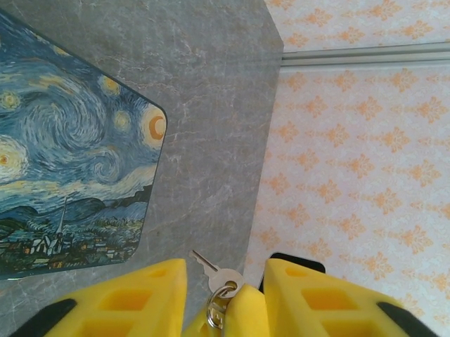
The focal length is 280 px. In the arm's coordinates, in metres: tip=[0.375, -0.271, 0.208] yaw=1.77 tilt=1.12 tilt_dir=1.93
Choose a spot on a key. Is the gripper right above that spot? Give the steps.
Key: at (233, 279)
Where the gripper would land: (24, 207)
Offset right in the image ~ 0.014 m
Offset up in the image ~ -0.015 m
Image right, in the arm's axes = (cos(yaw), sin(yaw)) = (cos(1.77), sin(1.77)) = (-0.198, 0.980)
Image up, in the arm's axes = (-sin(yaw), cos(yaw)) = (-0.980, -0.198)
Move = offset right * image right + offset up * image up = 0.014 * (-0.198, 0.980) + (-0.015) * (-0.980, -0.198) = (0.012, 0.017) m
Goal = tip + move = (0.375, -0.271) + (0.012, 0.017) = (0.387, -0.254) m
Distance to move = sqrt(0.012**2 + 0.017**2) = 0.021 m
Lined up (within 0.02 m)? 0.021 >= 0.02, so no
